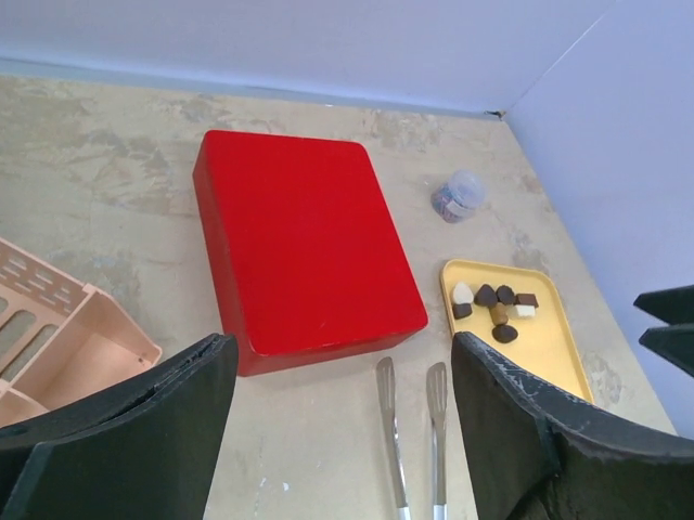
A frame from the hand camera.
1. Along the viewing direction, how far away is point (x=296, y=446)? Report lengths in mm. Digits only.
441
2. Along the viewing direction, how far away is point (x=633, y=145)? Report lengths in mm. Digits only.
739
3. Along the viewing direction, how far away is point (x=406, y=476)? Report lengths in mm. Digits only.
475
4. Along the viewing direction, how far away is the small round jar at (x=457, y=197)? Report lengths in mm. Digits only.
652
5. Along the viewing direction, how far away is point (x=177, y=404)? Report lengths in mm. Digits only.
102
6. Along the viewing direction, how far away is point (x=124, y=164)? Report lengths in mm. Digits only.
502
